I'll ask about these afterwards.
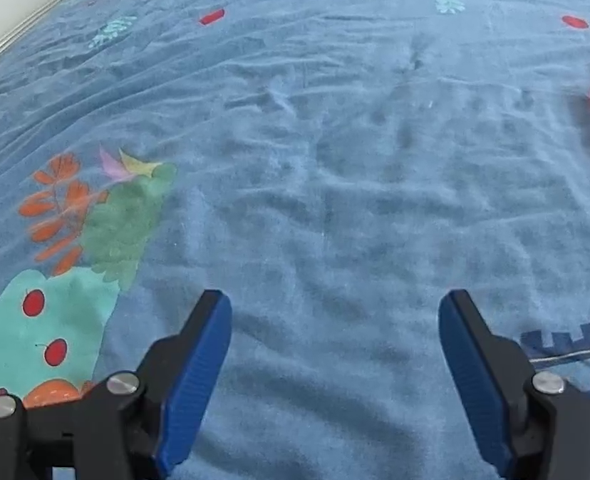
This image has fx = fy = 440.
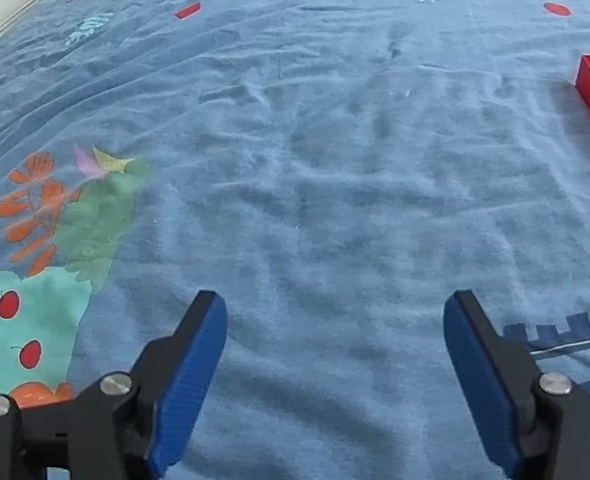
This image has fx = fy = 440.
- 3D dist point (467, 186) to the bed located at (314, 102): 16.2 cm
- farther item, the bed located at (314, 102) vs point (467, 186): the bed located at (314, 102)
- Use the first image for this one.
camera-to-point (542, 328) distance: 23.7 cm
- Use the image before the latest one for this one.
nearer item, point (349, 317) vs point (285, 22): point (349, 317)
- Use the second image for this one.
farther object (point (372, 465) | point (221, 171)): point (221, 171)
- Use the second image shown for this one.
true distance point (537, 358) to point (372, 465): 11.1 cm
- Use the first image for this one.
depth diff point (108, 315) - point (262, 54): -18.6 cm
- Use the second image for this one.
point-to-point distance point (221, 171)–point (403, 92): 17.9 cm
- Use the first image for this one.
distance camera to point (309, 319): 27.0 cm
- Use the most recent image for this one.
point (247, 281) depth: 28.1 cm
